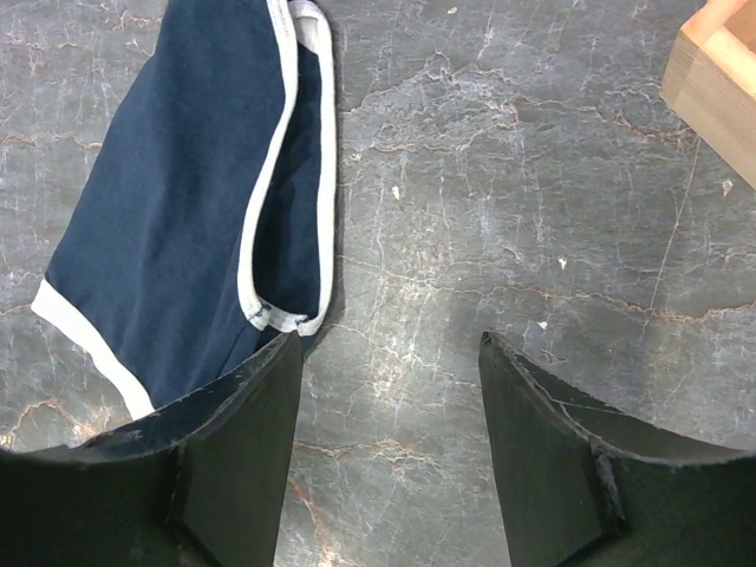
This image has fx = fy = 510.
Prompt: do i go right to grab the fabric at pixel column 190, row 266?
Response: No

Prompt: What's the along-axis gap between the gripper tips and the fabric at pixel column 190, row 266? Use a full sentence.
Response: The along-axis distance from the fingertips to the fabric at pixel column 190, row 266 works out to 7.7 centimetres.

